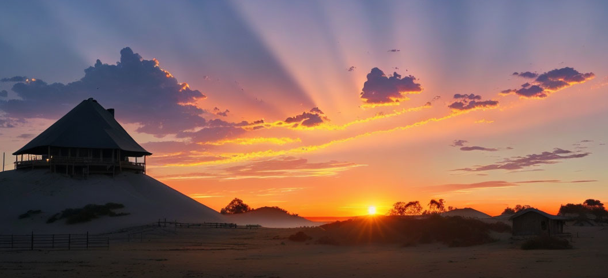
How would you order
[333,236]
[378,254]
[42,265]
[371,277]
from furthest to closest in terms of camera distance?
[333,236] → [378,254] → [42,265] → [371,277]

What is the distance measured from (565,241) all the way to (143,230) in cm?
4318

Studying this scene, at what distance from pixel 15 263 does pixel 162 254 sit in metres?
10.6

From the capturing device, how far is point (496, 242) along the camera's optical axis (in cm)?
4654

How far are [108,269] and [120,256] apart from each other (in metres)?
8.72

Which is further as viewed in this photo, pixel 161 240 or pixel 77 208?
pixel 77 208

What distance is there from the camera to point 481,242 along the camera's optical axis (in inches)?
1849

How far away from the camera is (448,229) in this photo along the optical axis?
50760 mm

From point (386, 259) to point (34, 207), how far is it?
51.2 m

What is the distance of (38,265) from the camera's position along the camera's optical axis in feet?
103

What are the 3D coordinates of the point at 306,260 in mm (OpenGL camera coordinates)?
(135, -8244, -35828)

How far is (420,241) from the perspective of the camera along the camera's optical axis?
49951mm

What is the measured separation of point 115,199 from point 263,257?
41317 millimetres

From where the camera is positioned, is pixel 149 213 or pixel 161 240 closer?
pixel 161 240

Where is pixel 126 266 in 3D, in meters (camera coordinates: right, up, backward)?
(-10.54, -7.53, -31.31)

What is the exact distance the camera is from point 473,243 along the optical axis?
46769 mm

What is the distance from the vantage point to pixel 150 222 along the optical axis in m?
65.6

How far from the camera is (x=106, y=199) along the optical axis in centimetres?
7188

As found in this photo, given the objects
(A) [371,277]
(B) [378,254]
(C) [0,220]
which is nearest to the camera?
(A) [371,277]

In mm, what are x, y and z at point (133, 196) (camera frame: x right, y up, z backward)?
(-24363, -8204, -75585)

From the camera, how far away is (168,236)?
5766 centimetres

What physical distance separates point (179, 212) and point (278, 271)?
159 feet

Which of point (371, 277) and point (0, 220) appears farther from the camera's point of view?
point (0, 220)
